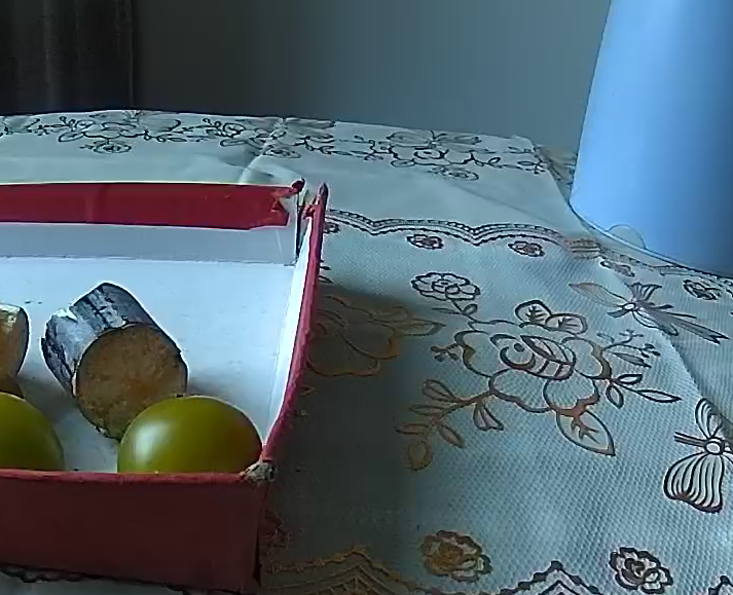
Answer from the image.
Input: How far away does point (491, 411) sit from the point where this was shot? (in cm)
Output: Approx. 25.2 cm
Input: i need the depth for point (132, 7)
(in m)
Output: Approx. 1.266 m
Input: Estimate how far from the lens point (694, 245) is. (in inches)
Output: Approx. 16.4 in
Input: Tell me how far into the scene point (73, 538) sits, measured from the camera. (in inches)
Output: Approx. 6.0 in
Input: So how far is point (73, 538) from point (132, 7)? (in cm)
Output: Approx. 129.8 cm
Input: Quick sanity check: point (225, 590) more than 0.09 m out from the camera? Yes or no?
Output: Yes
